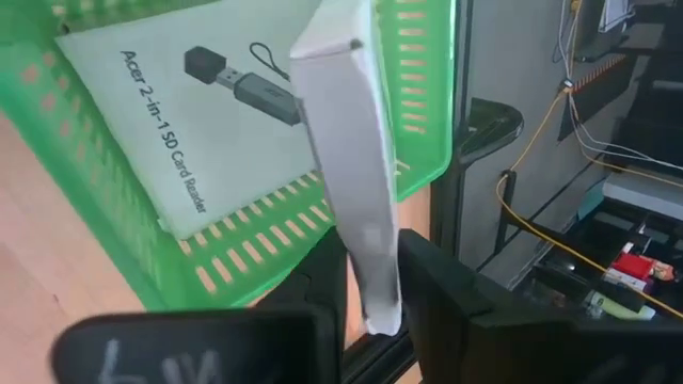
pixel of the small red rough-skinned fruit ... Not visible
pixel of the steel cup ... Not in frame
green basket (x, y) ... (x=421, y=117)
